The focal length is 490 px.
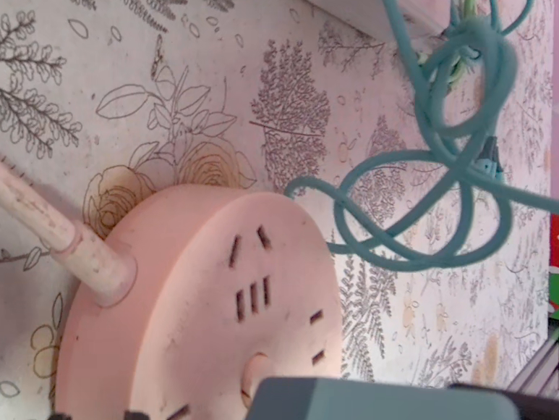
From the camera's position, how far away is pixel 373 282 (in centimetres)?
29.1

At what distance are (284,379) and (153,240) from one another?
1.62 inches

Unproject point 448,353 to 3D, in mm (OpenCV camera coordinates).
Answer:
(105, 89, 406)

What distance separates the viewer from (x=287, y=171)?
0.21 m

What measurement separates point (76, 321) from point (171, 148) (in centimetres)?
5.9

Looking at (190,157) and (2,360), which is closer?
(2,360)

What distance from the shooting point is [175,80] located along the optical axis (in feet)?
0.49

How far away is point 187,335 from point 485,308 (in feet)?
1.32

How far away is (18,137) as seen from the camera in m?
0.10

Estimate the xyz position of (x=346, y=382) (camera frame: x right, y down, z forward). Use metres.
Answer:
(0.012, 0.032, 0.114)

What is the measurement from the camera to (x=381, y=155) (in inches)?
11.22

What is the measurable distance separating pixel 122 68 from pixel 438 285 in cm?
29.5

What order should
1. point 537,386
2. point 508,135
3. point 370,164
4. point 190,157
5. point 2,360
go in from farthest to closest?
point 537,386, point 508,135, point 370,164, point 190,157, point 2,360

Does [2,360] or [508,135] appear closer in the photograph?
[2,360]

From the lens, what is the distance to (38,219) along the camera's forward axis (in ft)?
0.32

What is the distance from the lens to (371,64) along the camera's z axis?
0.27 meters

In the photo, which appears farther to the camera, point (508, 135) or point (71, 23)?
point (508, 135)

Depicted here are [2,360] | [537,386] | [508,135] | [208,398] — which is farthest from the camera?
[537,386]

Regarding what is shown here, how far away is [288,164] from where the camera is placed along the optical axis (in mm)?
213

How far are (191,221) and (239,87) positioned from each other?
0.07 metres

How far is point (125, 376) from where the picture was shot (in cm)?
10.7

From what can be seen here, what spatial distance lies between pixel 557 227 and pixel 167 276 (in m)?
0.72

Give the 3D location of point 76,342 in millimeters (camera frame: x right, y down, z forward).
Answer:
(-49, 32, 116)
